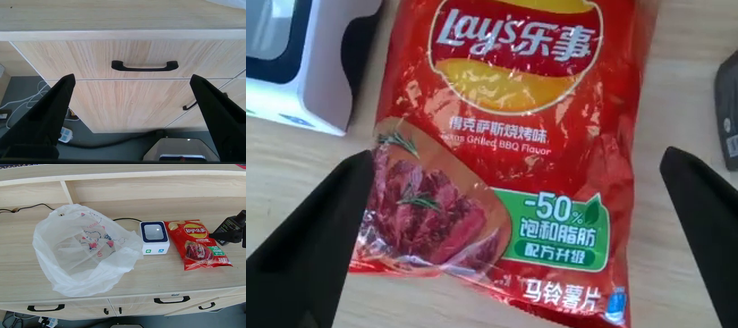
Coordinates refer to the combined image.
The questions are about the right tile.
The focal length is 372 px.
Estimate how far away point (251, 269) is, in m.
0.074
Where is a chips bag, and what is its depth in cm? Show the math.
Location: (507, 143)
Opposite edges: (376, 136), (630, 160)
Span in pixels = sqrt((630 - 376)^2 + (160 - 136)^2) = 255 px
True span ≈ 13.4 cm
Depth = focal length * true span / span in pixels = 372 * 13.4 / 255 = 19.5 cm
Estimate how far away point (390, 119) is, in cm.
19.4
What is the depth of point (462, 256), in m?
0.185
